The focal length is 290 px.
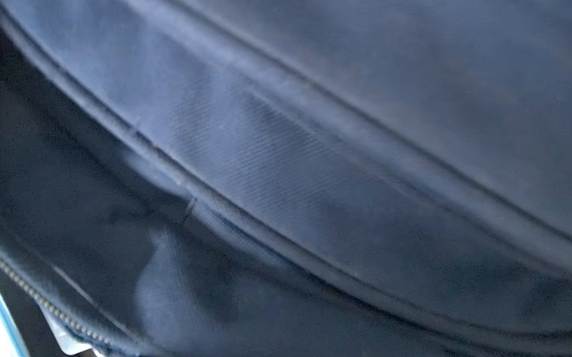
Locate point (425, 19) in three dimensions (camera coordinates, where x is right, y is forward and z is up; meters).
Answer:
(0.030, 0.069, 0.033)

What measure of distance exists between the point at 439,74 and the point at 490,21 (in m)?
0.015

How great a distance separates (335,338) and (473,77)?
77 millimetres

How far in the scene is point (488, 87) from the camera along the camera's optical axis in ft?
0.238

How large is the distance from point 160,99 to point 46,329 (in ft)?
0.637

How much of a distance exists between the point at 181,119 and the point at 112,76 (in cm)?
2.1

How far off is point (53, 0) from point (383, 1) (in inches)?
3.17

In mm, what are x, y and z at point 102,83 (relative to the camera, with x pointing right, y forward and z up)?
(-50, 75, 24)

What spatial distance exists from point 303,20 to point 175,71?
33mm

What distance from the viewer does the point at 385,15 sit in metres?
0.068

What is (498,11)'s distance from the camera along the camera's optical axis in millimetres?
71

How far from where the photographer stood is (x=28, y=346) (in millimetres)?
163

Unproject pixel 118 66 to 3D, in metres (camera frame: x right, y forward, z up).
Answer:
(-0.045, 0.072, 0.028)

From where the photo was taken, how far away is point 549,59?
0.072 meters

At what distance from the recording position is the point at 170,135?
7.9 centimetres

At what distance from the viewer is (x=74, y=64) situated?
7.3 cm

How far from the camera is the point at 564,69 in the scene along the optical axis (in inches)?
2.86

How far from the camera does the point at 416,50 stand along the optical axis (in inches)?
2.74
